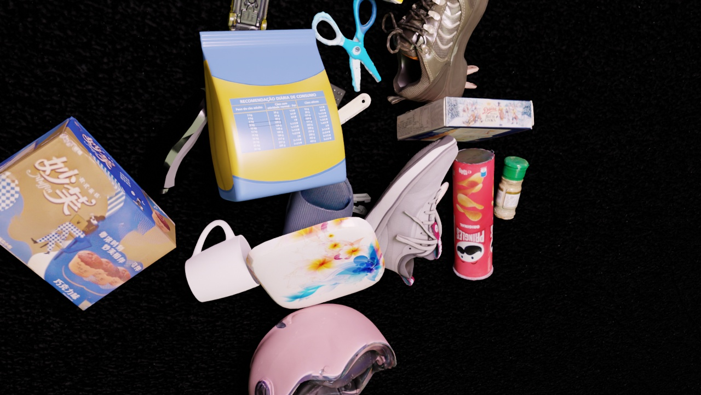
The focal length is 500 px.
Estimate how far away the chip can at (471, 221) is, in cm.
87.6
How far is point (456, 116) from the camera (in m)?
0.72
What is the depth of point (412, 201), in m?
0.71
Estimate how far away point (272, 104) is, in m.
0.59
